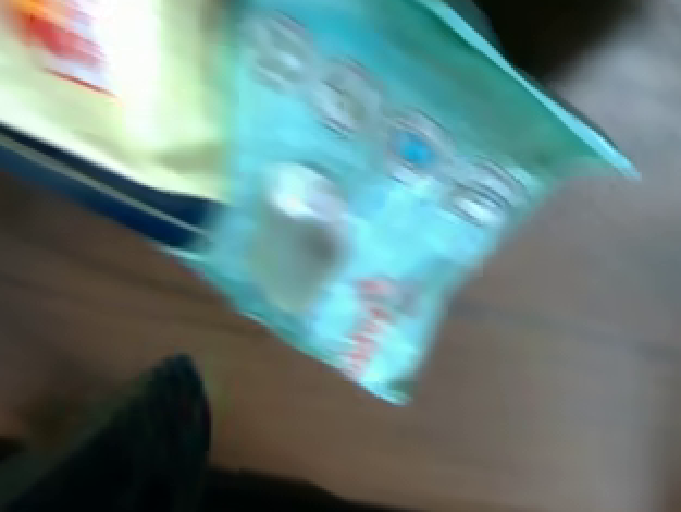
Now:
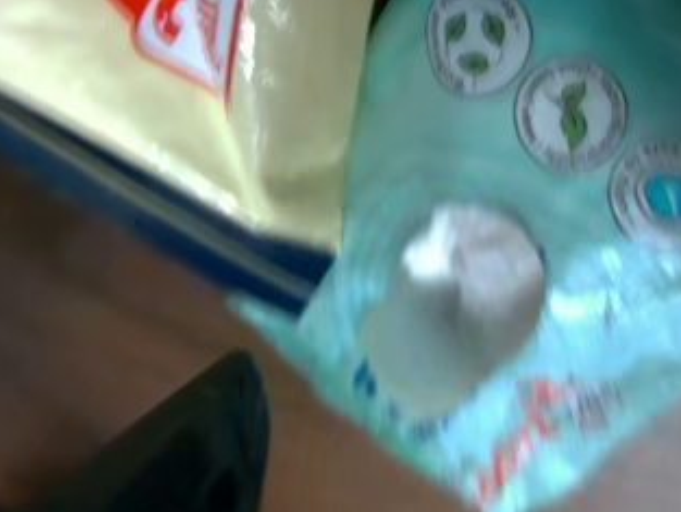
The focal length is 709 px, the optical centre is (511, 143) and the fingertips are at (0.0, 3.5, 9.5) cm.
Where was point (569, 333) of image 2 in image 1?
[374, 245]
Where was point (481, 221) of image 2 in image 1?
[306, 174]
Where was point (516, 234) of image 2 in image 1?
[327, 181]
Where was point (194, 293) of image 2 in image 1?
[138, 244]
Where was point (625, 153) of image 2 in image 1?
[381, 122]
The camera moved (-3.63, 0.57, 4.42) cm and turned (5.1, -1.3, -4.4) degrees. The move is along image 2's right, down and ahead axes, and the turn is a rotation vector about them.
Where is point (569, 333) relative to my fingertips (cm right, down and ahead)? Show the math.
Same point in image 1: (374, 245)
Lens distortion: small
With the camera's turn undone = (374, 245) rotated by (-5.1, 1.3, 4.4) degrees = (379, 299)
Disparity in x = 379 - 569 = -190 px
Pixels from centre = 379 - 511 = -132 px
Depth = (focal length * move right - pixels from centre * move ahead) / disparity = (709 * (-3.63) - (-132) * 4.42) / (-190) = (-2573.67 - (-583.44)) / (-190) = -1990.23 / (-190) = 10.5 cm
Right of the camera = (x - centre x) * depth / focal length = (569 - 511) * 10.5 / 709 = 0.9 cm
Down from the camera = (y - centre y) * depth / focal length = (333 - 143) * 10.5 / 709 = 2.8 cm
From the fingertips = (right, down, depth) - fingertips = (0.9, 2.8, 10.5) - (0.0, 3.5, 9.5) = (0.9, -0.7, 1.0) cm
Between the fingers? maybe
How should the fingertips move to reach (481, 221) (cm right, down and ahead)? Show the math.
Same point in image 1: (306, 174)
Lens distortion: small
With the camera's turn undone = (306, 174) rotated by (-5.1, 1.3, 4.4) degrees = (318, 222)
Disparity in x = 318 - 481 = -163 px
Pixels from centre = 318 - 511 = -193 px
Depth = (focal length * move right - pixels from centre * move ahead) / disparity = (709 * (-3.63) - (-193) * 4.42) / (-163) = (-2573.67 - (-853.06)) / (-163) = -1720.61 / (-163) = 10.6 cm
Right of the camera = (x - centre x) * depth / focal length = (481 - 511) * 10.6 / 709 = -0.4 cm
Down from the camera = (y - centre y) * depth / focal length = (221 - 143) * 10.6 / 709 = 1.2 cm
From the fingertips = (right, down, depth) - fingertips = (-0.4, 1.2, 10.6) - (0.0, 3.5, 9.5) = (-0.4, -2.3, 1.1) cm
Between the fingers? no
